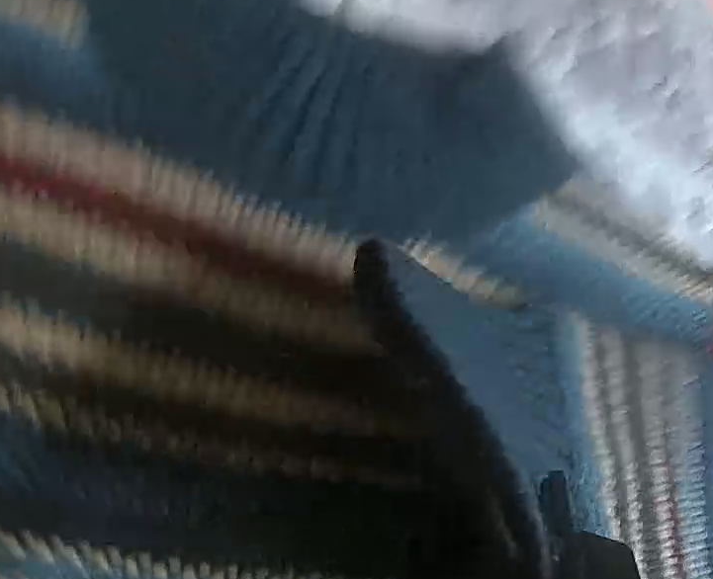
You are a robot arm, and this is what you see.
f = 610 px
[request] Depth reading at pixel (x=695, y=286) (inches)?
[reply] Its depth is about 9.3 inches.
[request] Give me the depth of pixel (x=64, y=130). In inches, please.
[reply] The depth is 5.2 inches.
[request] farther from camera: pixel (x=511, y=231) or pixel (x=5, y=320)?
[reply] I'd go with pixel (x=511, y=231).
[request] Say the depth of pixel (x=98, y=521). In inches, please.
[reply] Approximately 4.7 inches.
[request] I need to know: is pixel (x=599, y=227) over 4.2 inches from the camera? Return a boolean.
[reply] True
